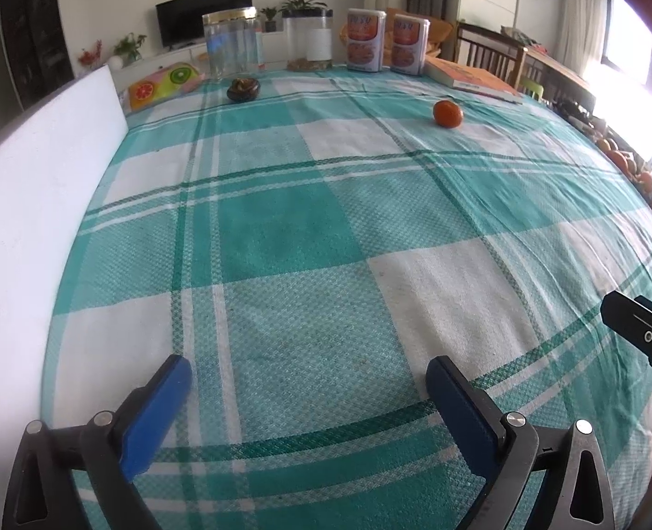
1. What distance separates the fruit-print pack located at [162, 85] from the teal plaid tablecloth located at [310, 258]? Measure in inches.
15.4
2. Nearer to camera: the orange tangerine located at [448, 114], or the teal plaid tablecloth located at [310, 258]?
teal plaid tablecloth
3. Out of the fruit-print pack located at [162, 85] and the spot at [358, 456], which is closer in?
spot at [358, 456]
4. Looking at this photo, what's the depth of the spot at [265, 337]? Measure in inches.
4.7
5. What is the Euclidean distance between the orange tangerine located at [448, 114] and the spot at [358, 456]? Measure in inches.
12.4
